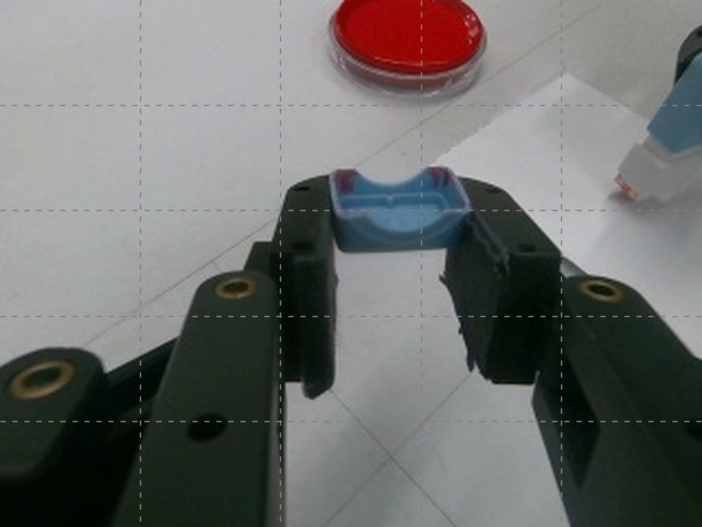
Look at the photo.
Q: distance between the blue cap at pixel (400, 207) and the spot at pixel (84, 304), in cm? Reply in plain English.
I get 12.9 cm.

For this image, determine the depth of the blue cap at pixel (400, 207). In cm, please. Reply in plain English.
Approximately 8.5 cm.

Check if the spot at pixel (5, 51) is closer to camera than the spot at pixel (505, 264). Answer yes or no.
no

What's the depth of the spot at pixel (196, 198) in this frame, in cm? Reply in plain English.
It's 19.1 cm away.

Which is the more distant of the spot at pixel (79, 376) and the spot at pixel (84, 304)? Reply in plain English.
My answer is the spot at pixel (84, 304).

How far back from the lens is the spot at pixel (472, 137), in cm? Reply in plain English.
The depth is 21.6 cm.

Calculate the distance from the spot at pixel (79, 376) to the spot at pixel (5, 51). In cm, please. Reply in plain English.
Somewhere around 25.8 cm.

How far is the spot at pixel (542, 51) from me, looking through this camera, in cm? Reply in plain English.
Roughly 25.6 cm from the viewpoint.

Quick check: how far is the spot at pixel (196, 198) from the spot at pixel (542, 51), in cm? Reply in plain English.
I get 20.0 cm.

